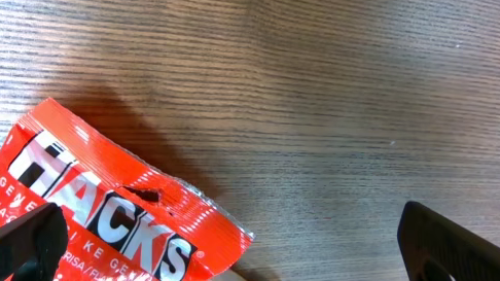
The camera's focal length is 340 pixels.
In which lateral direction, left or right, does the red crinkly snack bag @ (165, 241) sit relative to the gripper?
left
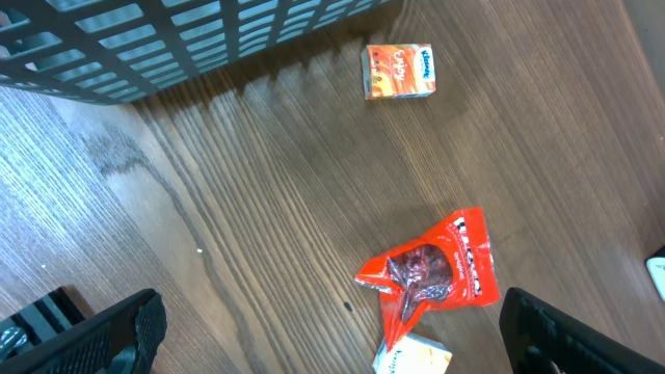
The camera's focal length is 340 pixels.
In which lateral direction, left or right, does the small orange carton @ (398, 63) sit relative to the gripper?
right
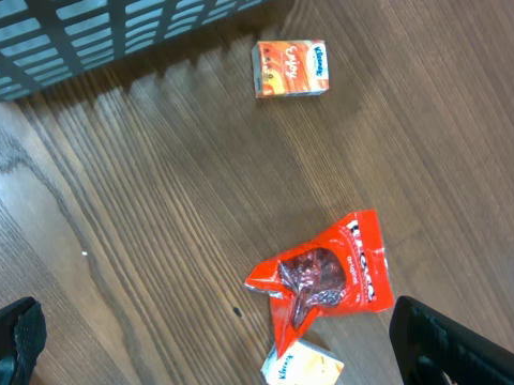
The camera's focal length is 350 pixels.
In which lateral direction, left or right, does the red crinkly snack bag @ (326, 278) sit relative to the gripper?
right
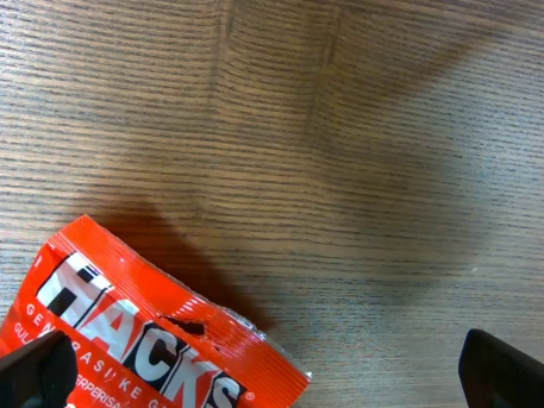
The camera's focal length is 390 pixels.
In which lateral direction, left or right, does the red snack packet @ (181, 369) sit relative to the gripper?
left
